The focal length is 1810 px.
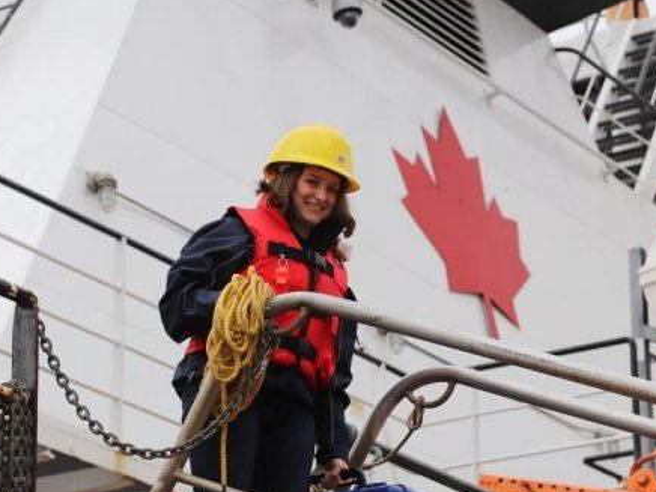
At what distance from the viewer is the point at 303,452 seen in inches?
182

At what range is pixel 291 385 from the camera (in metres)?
4.60

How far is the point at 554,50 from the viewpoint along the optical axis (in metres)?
13.0

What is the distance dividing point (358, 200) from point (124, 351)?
2768 mm

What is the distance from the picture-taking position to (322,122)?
960 cm

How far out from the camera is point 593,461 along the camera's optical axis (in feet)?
29.6

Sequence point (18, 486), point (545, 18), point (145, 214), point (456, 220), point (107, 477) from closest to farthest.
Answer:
1. point (18, 486)
2. point (107, 477)
3. point (145, 214)
4. point (456, 220)
5. point (545, 18)

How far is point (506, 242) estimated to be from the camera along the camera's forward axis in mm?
10810

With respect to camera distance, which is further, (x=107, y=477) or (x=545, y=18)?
(x=545, y=18)

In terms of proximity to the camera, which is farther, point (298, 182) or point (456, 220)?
point (456, 220)

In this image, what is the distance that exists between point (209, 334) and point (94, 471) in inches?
94.6

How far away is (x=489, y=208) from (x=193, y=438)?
6.59 m

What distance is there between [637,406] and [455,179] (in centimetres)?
295

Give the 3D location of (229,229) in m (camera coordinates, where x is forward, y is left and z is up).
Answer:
(4.70, 0.26, 0.04)

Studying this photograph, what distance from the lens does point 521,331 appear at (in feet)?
34.9

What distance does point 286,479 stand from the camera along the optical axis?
15.0ft

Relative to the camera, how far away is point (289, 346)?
4625mm

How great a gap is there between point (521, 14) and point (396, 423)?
462 centimetres

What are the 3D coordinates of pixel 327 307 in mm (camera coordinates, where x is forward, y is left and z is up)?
(4348, 2, -149)

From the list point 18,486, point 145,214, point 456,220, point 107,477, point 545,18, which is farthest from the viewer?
point 545,18

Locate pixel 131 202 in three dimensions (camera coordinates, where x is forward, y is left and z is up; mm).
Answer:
(8010, 871, 194)

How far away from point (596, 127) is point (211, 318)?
1064cm

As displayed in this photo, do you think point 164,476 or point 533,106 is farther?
point 533,106
